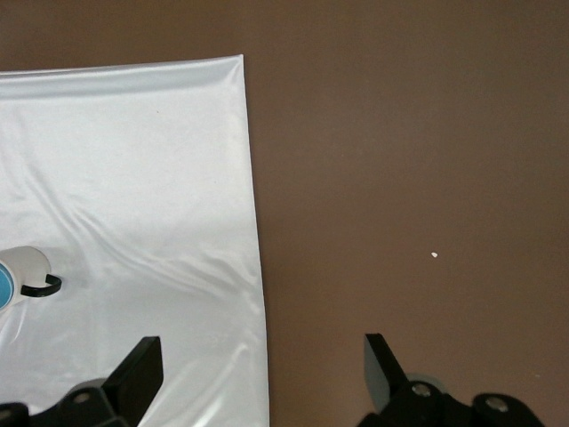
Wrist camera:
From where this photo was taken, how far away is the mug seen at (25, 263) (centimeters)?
about 53.8 centimetres
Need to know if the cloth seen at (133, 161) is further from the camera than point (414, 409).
yes
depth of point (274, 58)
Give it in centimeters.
about 55.7 centimetres
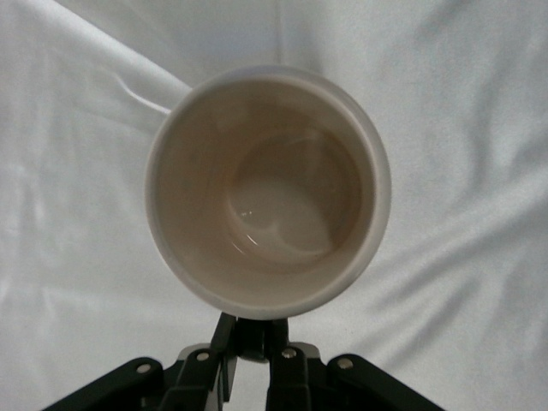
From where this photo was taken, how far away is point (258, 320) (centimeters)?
about 14.5 centimetres
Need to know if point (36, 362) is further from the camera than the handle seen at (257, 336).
yes
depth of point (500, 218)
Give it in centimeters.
about 21.3 centimetres
